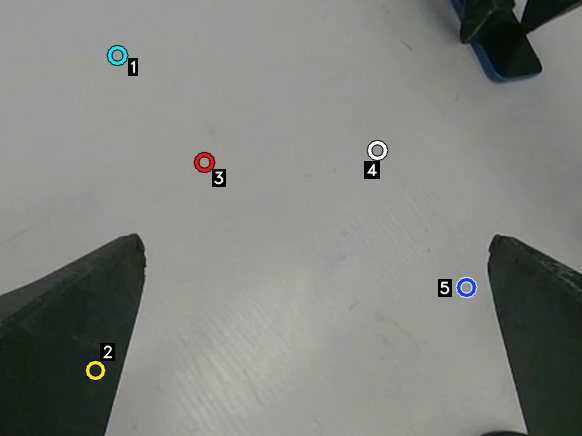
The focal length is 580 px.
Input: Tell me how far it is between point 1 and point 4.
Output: About 22.2 centimeters.
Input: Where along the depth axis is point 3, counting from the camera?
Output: About 43.3 centimeters.
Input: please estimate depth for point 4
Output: About 48.8 centimeters.
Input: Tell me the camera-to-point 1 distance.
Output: About 43.6 centimeters.
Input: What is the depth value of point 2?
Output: About 12.4 centimeters.
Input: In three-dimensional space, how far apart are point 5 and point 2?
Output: About 39.7 centimeters.
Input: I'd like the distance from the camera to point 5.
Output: About 47.4 centimeters.
